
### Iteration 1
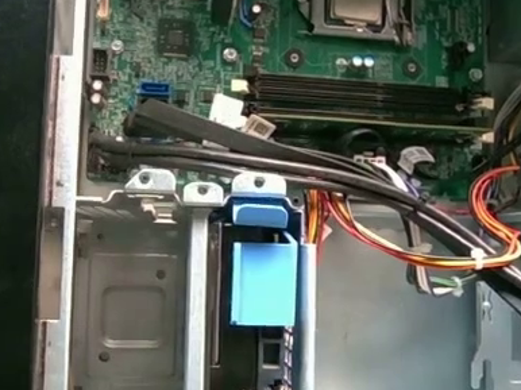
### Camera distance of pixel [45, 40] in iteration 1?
about 14.7 centimetres


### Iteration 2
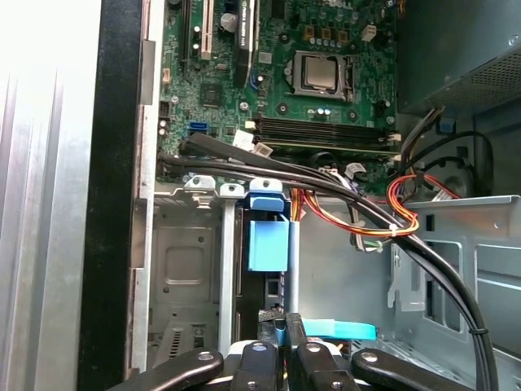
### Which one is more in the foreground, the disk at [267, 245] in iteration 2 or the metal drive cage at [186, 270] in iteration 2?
the disk

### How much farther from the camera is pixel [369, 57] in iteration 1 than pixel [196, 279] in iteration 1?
about 16.2 centimetres

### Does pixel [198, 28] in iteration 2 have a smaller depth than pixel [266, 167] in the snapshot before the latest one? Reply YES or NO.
NO

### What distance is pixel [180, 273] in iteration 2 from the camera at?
about 30.7 centimetres

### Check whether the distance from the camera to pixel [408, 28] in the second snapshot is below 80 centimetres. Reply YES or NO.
YES

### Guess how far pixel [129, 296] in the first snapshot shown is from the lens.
about 31.0 centimetres

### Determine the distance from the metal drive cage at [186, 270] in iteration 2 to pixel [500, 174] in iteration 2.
about 33.8 centimetres

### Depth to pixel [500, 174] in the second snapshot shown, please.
about 33.4 centimetres

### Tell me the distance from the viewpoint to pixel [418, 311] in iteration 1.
about 34.2 centimetres

